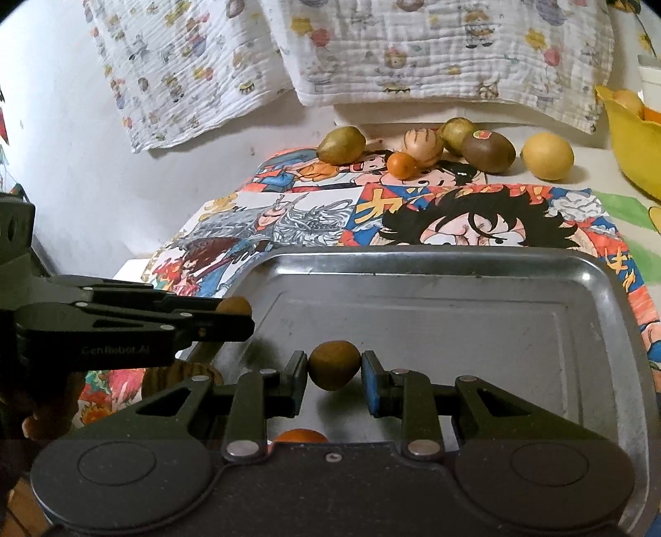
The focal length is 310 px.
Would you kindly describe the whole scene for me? A black gripper holds a small round brown object over a metal tray, with another black gripper reaching in from the left. The tray rests on a colourful comic-style cloth, and several fruits are lined up behind it. A pale quilted cloth with small printed figures hangs at the top, and part of a yellow bowl shows at the right.
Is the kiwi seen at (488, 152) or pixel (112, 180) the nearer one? kiwi seen at (488, 152)
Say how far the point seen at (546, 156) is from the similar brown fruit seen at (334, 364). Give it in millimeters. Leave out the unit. 304
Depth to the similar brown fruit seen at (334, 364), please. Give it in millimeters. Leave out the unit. 139
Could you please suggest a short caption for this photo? Robot gripper holding a round brown item over a tray
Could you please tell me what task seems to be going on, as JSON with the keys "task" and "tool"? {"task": "picking up or placing a small round brown object at a metal tray", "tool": "black two-jaw gripper"}
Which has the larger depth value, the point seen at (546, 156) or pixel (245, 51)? pixel (245, 51)
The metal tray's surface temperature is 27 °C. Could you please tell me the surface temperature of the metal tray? 27 °C
